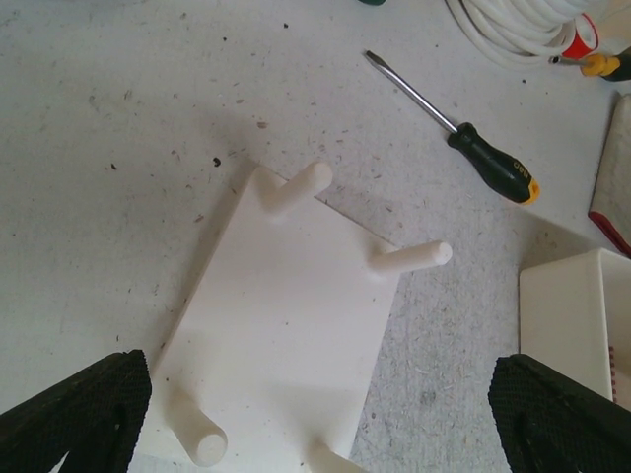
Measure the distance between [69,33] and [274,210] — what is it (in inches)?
5.75

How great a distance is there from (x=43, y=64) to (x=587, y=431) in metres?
0.26

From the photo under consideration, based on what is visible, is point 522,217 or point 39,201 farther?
point 522,217

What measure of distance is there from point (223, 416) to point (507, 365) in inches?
6.45

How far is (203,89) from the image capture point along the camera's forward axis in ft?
0.78

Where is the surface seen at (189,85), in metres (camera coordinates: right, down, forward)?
(-0.080, -0.095, 0.232)

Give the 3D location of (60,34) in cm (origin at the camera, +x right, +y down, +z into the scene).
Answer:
(-14.0, -11.1, 20.4)

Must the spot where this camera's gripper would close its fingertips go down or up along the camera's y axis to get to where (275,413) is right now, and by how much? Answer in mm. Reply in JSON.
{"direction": "down", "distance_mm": 64}

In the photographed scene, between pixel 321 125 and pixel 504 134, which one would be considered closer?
pixel 321 125

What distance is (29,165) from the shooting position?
185 mm

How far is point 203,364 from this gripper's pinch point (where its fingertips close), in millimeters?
131

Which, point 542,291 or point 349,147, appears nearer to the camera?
point 349,147

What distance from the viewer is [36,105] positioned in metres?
0.19

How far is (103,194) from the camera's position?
19.8cm

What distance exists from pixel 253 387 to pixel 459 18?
0.39 meters

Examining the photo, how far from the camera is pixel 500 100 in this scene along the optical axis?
1.280ft

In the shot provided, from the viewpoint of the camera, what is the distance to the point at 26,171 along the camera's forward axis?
0.602 ft

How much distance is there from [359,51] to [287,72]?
75 mm

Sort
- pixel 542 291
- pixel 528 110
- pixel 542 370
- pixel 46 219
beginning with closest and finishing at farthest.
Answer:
pixel 542 370 < pixel 46 219 < pixel 542 291 < pixel 528 110

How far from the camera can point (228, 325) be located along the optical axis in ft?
0.70

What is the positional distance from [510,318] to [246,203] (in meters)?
0.25

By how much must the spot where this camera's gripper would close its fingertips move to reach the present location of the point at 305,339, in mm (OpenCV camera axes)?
(-11, 25, 133)

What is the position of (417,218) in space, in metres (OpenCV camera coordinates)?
(0.075, -0.018, 0.302)

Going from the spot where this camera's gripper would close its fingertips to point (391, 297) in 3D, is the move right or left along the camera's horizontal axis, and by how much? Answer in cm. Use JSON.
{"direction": "right", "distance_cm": 4.7}

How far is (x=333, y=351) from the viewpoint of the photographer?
234mm

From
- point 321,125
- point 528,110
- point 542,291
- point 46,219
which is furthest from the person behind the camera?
point 528,110

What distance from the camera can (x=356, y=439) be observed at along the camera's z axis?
0.788 ft
